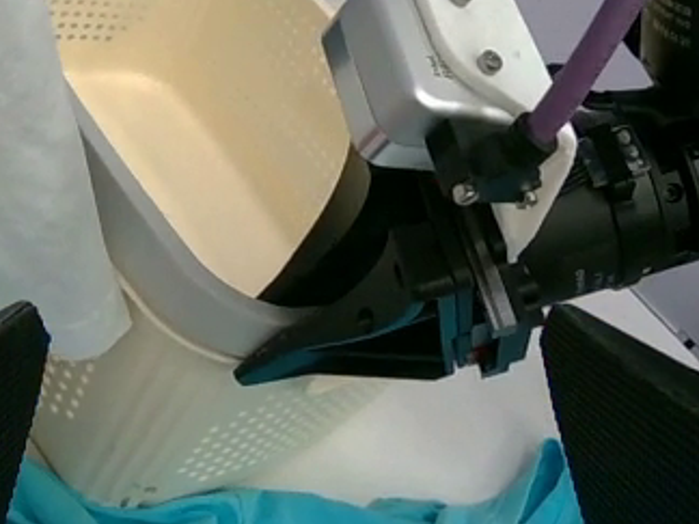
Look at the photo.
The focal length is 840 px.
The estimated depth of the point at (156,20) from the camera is 66.3 cm.
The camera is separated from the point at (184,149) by 64.4 cm.
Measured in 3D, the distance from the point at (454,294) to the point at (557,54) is 71.4 cm.
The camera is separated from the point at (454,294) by 25.0 cm.
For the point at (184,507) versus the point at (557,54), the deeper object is the point at (557,54).
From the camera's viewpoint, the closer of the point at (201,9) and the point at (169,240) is the point at (169,240).
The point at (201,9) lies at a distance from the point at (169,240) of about 39.4 cm.
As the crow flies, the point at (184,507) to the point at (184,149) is 30.3 cm.
